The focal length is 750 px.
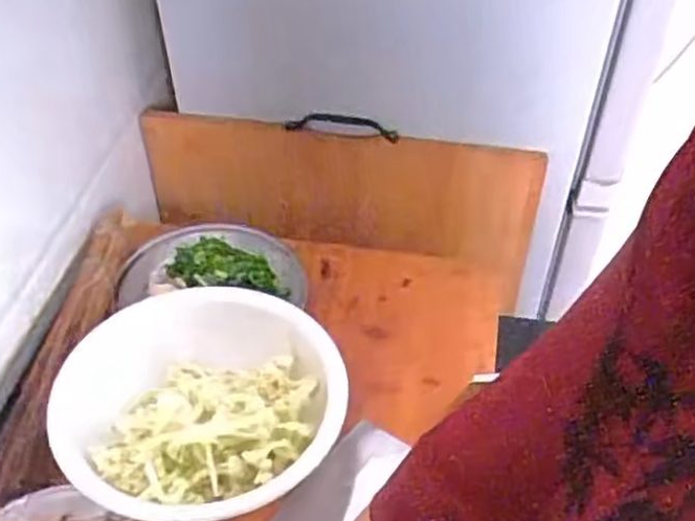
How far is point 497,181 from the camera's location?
973mm

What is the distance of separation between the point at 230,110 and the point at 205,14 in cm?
23.5

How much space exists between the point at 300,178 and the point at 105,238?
29.6cm

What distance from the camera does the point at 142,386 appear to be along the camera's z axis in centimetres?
74.8

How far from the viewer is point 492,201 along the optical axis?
99.2 centimetres

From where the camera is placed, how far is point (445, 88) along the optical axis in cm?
118.5

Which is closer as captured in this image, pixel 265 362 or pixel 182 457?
pixel 182 457

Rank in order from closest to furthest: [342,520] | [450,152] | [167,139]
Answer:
[342,520] → [450,152] → [167,139]

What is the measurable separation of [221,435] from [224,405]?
3.8 cm

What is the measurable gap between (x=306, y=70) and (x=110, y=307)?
0.457 m

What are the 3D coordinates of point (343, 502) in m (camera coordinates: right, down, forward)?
(-0.004, 0.223, 0.674)

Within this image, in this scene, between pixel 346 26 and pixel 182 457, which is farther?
pixel 346 26

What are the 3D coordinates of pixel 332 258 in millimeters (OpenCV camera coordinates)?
(-17, 0, 894)

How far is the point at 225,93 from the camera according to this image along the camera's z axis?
47.88 inches

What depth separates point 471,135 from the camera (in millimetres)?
1331

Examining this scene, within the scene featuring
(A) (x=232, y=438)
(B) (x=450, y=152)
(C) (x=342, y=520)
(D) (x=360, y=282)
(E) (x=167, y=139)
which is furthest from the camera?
(E) (x=167, y=139)

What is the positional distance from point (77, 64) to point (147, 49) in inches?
4.62

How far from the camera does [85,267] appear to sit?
85.0 cm

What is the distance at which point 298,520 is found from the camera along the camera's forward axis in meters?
0.667

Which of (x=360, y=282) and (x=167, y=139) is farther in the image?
(x=167, y=139)

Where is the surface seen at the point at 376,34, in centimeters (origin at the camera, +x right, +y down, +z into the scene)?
(3.7, -27.5, 98.2)

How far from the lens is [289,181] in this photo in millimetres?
1079

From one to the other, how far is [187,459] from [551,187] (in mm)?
593
